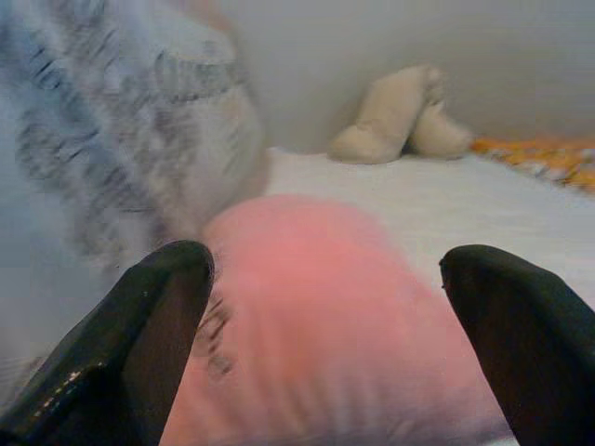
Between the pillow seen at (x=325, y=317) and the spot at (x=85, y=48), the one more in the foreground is the pillow seen at (x=325, y=317).
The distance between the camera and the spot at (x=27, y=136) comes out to 20.7 centimetres.
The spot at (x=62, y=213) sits 22.1 centimetres from the camera.
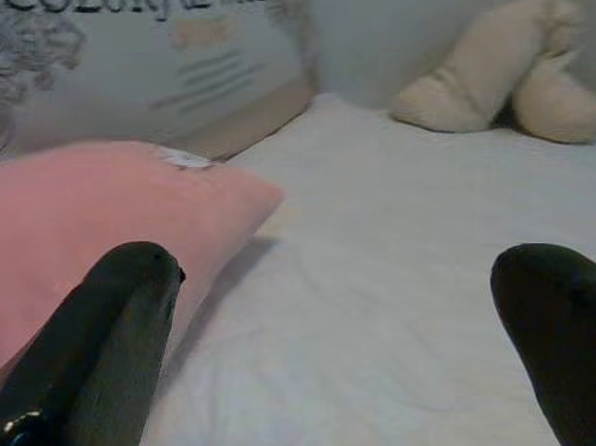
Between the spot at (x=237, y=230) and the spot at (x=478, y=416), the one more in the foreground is the spot at (x=478, y=416).
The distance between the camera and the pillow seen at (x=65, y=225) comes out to 32.6 centimetres.
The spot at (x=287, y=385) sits 38.7 centimetres from the camera.
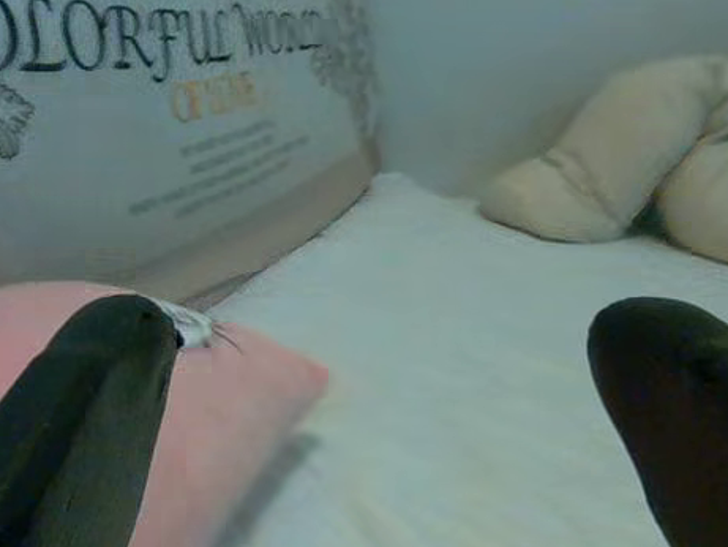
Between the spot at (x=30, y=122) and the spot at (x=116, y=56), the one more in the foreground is the spot at (x=30, y=122).
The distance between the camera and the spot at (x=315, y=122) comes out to 95.7 centimetres.
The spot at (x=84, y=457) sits 6.6 centimetres from the camera.
